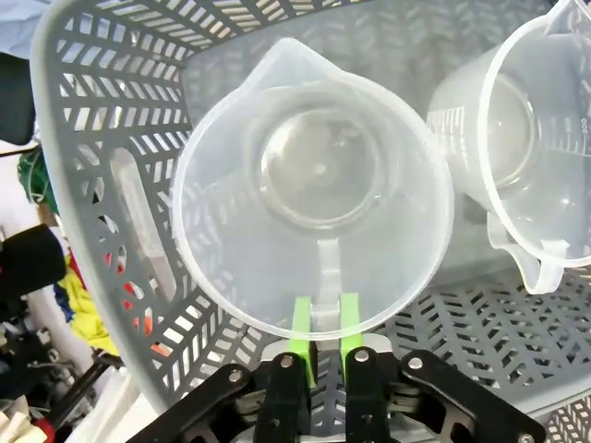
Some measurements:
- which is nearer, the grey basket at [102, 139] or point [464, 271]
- the grey basket at [102, 139]
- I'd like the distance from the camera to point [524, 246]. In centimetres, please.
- 10.2 centimetres
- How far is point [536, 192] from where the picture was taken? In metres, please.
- 0.195 metres
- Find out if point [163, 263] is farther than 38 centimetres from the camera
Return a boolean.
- false
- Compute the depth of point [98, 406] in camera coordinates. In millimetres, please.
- 1270 millimetres
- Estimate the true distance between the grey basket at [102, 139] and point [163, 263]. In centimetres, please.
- 7.3 centimetres
